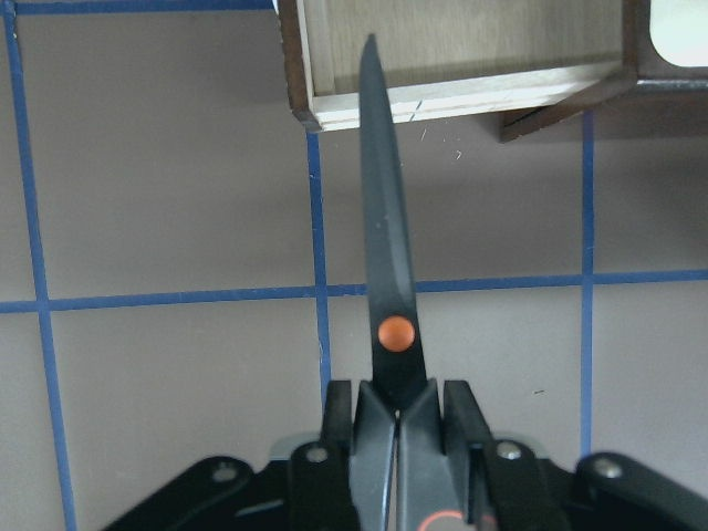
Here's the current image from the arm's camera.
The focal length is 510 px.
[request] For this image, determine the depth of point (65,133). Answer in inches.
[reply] roughly 16.8 in
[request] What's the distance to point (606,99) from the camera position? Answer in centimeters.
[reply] roughly 26.8 cm
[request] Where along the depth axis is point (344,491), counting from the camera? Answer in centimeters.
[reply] roughly 9.5 cm
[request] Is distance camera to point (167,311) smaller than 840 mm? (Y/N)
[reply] Y
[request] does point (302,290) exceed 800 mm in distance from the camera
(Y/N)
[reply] N
